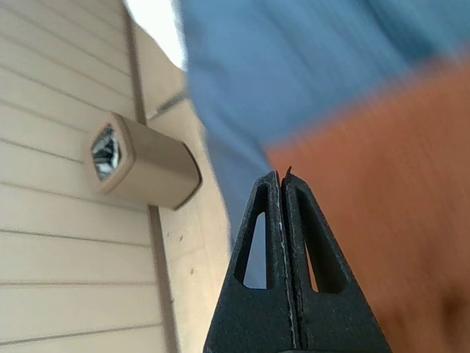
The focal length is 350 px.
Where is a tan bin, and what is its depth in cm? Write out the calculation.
Pixel: (151, 176)
Endpoints: (87, 144), (195, 190)
Size in pixels = √((195 - 87)² + (190 - 144)²) = 117 px
Physical size ≈ 33.8 cm
Distance = focal length · physical size / size in pixels = 350 · 33.8 / 117 = 101.1 cm
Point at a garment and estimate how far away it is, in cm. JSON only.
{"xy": [290, 57], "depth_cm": 28.9}
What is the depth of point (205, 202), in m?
1.09
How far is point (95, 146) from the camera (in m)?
0.98
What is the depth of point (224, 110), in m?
0.33
